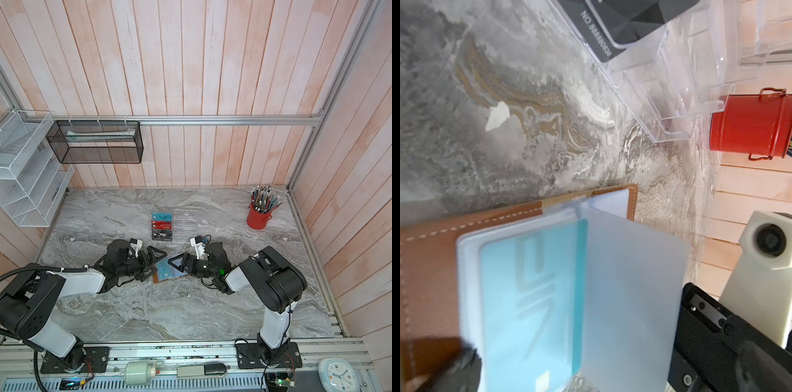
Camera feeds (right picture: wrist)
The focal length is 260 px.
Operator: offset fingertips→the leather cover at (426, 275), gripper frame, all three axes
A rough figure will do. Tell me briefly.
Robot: Shift 0.05 m to the left, 0.03 m up and 0.00 m forward.
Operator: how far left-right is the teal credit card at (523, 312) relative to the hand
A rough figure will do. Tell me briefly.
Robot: Roughly 0.03 m to the left for the teal credit card at (523, 312).
